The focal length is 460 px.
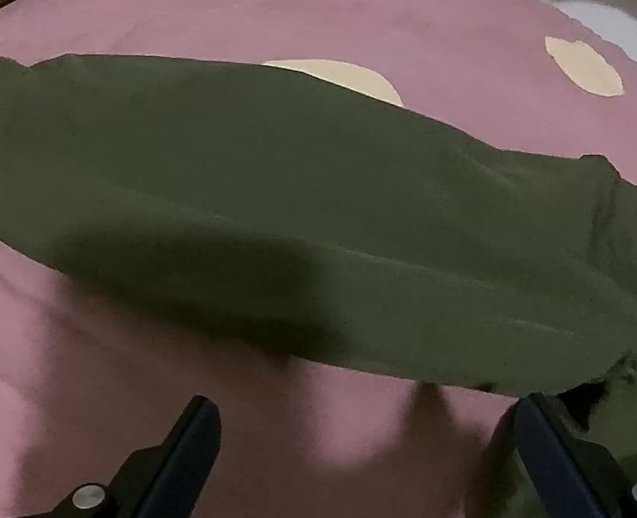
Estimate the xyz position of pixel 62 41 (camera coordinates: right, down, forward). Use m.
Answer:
(-0.171, -0.143, 0.247)

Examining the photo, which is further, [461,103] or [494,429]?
[461,103]

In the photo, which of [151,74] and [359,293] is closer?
[359,293]

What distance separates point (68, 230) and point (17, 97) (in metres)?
0.106

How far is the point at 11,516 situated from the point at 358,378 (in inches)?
4.78

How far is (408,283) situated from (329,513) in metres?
0.083

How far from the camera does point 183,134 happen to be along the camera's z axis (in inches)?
7.51

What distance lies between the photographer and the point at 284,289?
6.14 inches

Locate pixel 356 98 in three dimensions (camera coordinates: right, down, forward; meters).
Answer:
(0.018, -0.079, 0.218)

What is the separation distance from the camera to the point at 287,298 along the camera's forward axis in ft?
0.508

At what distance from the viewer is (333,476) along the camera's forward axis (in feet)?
0.420

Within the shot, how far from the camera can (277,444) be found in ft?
0.431

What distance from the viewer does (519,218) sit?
0.185 m

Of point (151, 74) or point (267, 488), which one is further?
point (151, 74)

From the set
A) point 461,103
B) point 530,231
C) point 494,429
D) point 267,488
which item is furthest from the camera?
point 461,103

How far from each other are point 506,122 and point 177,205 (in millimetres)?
223

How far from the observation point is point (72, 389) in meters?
0.127

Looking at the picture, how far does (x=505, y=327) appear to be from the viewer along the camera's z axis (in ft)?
0.505

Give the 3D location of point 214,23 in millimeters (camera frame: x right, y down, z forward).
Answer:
(-75, -162, 286)

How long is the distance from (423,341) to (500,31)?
376 millimetres

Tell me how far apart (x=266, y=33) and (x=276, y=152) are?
0.481 ft

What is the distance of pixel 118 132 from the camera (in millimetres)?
188

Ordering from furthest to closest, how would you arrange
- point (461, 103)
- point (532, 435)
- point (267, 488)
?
point (461, 103)
point (267, 488)
point (532, 435)
